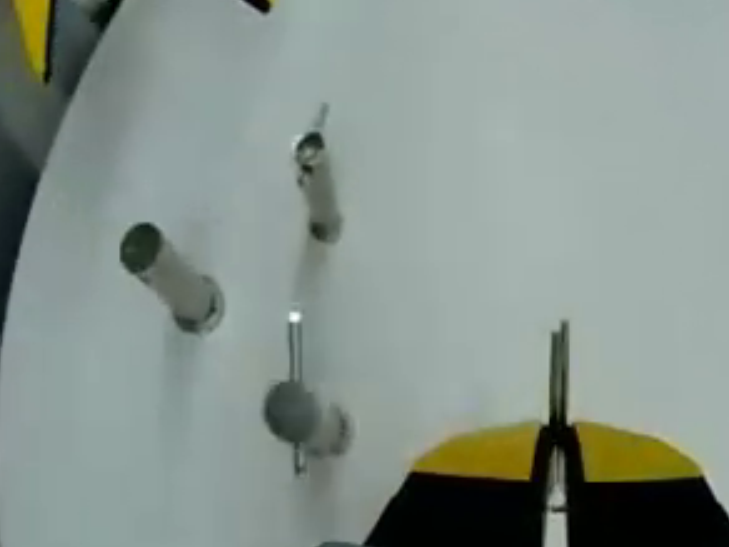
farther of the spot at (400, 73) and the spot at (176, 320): The spot at (400, 73)
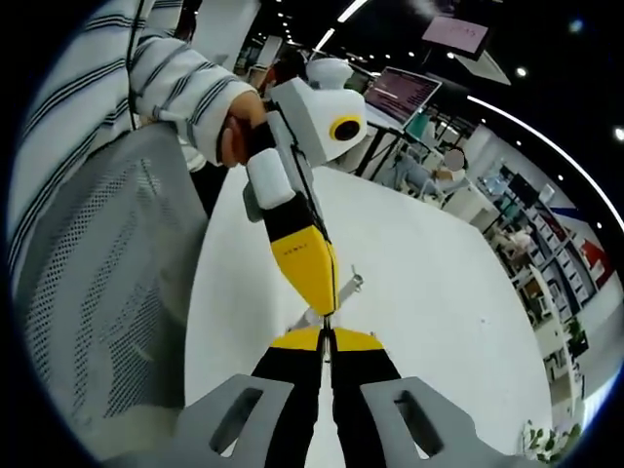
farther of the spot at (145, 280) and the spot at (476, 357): The spot at (476, 357)
